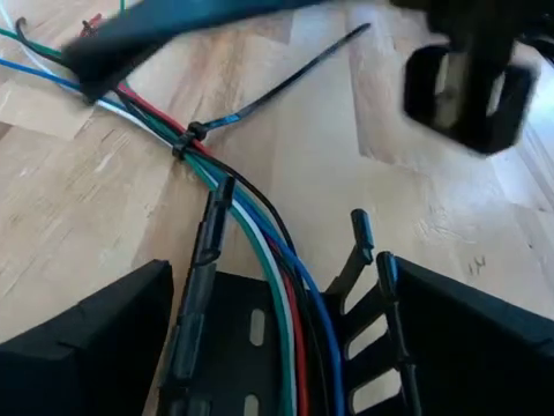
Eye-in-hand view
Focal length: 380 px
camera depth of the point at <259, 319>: 12.7 centimeters
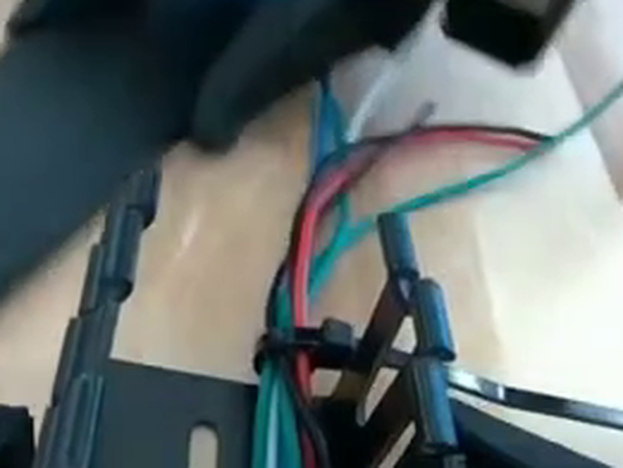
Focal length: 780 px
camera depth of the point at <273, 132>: 21.5 centimeters
